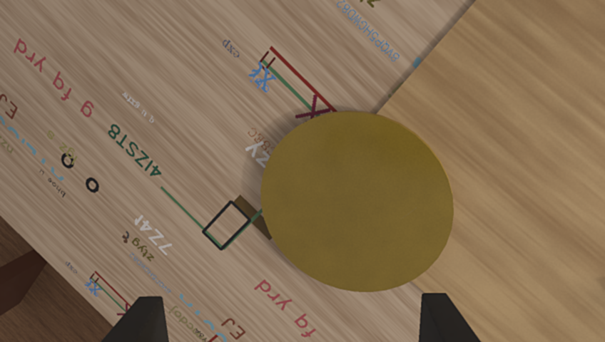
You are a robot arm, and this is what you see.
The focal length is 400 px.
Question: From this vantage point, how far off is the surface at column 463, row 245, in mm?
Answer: 204 mm

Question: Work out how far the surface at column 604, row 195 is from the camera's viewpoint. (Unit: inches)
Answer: 7.0 in

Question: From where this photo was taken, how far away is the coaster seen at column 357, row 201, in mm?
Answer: 210 mm

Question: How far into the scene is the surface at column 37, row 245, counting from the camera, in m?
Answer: 0.306 m

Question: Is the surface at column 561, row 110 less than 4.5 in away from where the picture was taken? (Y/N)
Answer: N

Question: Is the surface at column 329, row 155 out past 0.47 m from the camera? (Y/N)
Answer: N

